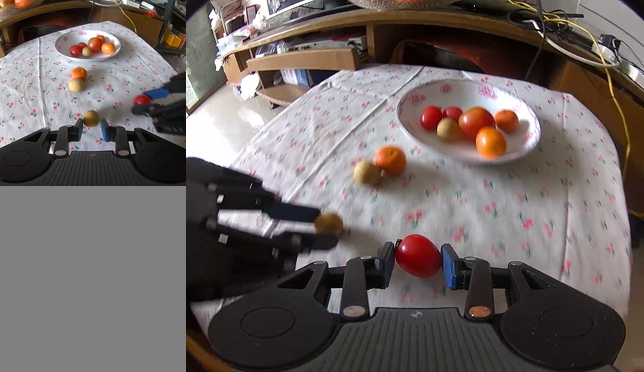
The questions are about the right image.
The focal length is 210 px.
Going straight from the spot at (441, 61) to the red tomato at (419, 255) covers 475 mm.
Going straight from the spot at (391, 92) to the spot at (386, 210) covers 230 mm.
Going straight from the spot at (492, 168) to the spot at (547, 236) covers 99 mm.
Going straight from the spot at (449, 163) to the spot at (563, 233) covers 148 mm.
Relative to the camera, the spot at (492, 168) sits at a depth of 232 mm.
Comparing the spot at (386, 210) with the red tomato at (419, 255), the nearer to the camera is the red tomato at (419, 255).
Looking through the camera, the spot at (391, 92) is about 332 mm away.
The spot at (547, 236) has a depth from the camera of 180 mm.
